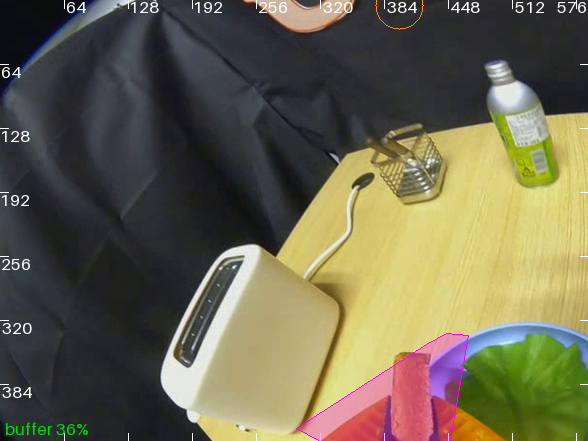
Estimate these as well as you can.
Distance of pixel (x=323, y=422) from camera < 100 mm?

no

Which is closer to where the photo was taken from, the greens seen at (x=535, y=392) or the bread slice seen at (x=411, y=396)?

the bread slice

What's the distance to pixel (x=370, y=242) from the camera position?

482 mm

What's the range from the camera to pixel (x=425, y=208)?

451 mm

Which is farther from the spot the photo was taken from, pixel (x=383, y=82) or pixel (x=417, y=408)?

pixel (x=383, y=82)

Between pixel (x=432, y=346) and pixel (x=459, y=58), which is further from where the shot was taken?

pixel (x=459, y=58)

